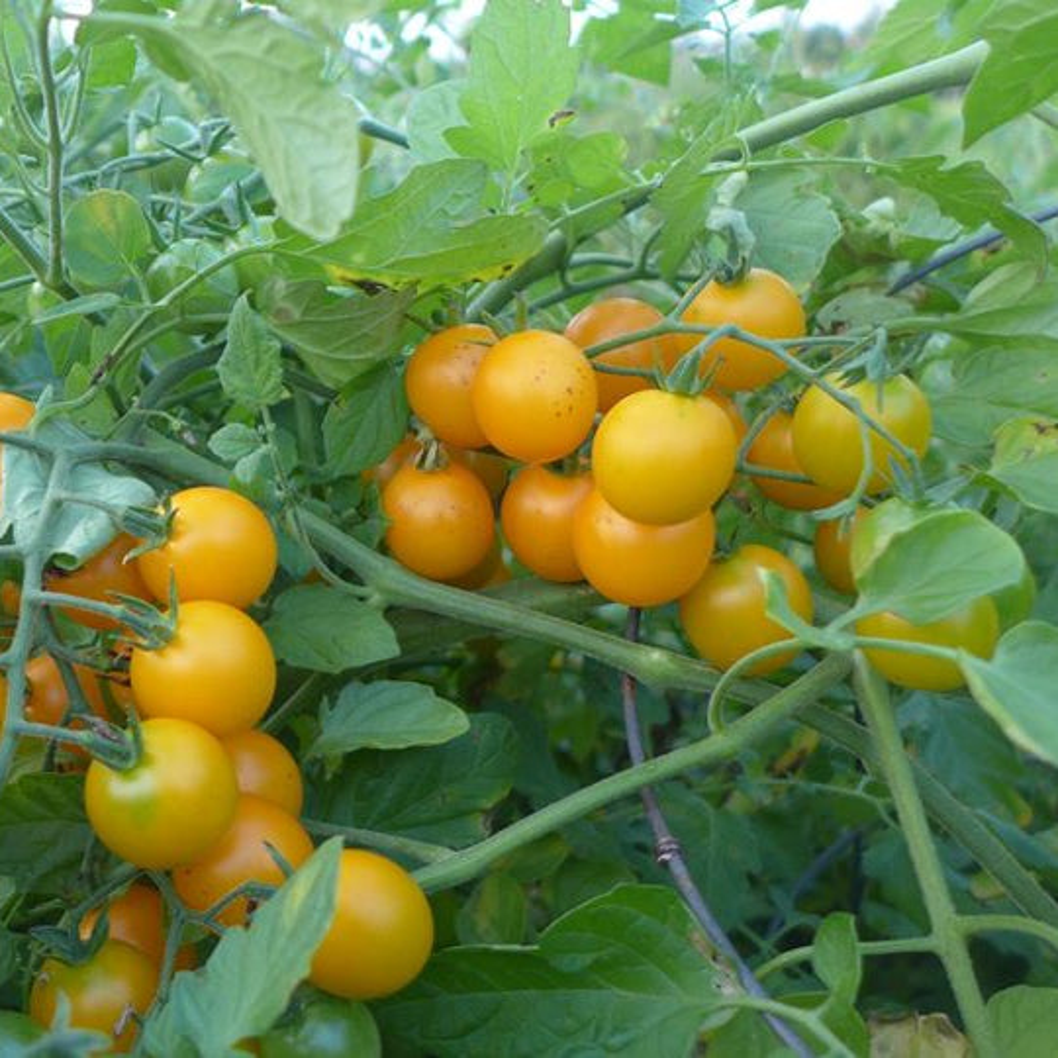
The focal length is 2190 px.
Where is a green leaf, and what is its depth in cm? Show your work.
Location: (430, 232)
Edges: (287, 249), (541, 218)
Apparent size = sqrt((541 - 287)^2 + (249 - 218)^2) = 256 px
True size ≈ 4.9 cm
Depth = focal length * true size / apparent size = 2190 * 4.9 / 256 = 41.9 cm
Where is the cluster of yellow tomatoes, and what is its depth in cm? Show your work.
Location: (655, 469)
Edges: (414, 410), (990, 604)
Apparent size = sqrt((990 - 414)^2 + (604 - 410)^2) = 608 px
True size ≈ 11.8 cm
Depth = focal length * true size / apparent size = 2190 * 11.8 / 608 = 42.5 cm
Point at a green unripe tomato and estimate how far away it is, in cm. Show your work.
Location: (326, 1033)
Edges: (261, 1041), (375, 1027)
Apparent size = sqrt((375 - 261)^2 + (1041 - 1027)^2) = 115 px
True size ≈ 2.0 cm
Depth = focal length * true size / apparent size = 2190 * 2.0 / 115 = 38.1 cm
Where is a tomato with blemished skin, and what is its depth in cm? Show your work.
Location: (163, 796)
Edges: (104, 843), (224, 751)
Apparent size = sqrt((224 - 104)^2 + (843 - 751)^2) = 151 px
True size ≈ 2.6 cm
Depth = focal length * true size / apparent size = 2190 * 2.6 / 151 = 37.7 cm
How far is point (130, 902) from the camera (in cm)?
41.1
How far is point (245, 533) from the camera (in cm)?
40.8
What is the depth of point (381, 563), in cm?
44.3
